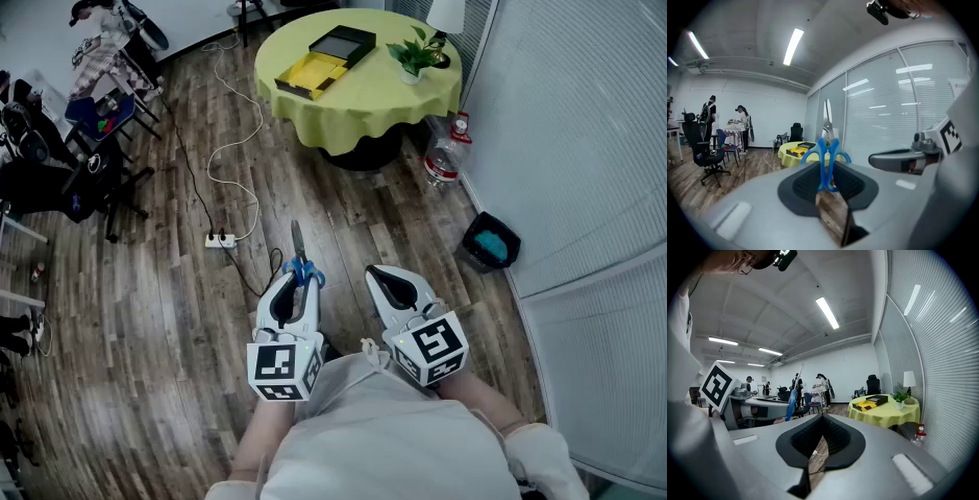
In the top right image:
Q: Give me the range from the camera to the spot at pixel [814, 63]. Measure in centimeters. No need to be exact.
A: 249 centimeters
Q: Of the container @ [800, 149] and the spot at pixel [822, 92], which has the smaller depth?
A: the container @ [800, 149]
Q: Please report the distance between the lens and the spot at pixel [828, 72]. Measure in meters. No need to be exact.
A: 1.97 meters
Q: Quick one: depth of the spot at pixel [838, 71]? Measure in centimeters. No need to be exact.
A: 159 centimeters
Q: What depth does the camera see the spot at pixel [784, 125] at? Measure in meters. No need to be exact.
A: 2.87 meters
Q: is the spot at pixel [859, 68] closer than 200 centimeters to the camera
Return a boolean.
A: true
